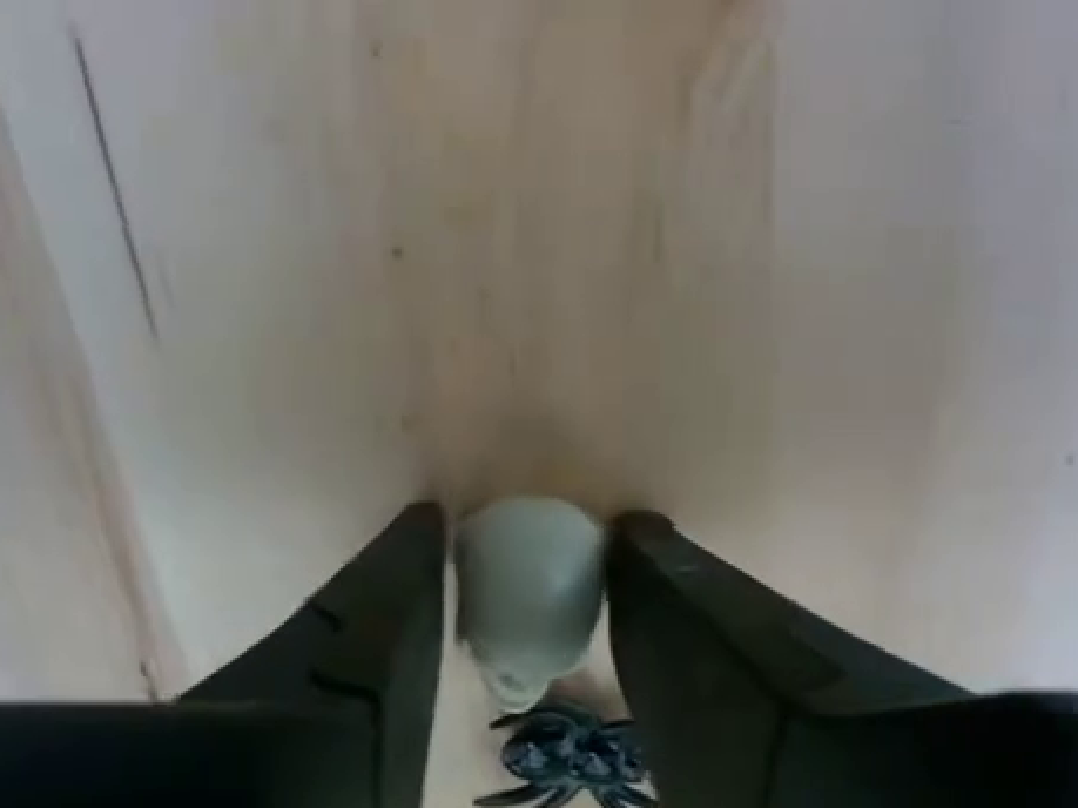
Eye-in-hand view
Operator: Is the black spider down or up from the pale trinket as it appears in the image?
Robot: down
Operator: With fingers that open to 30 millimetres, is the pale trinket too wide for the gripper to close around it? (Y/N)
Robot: N
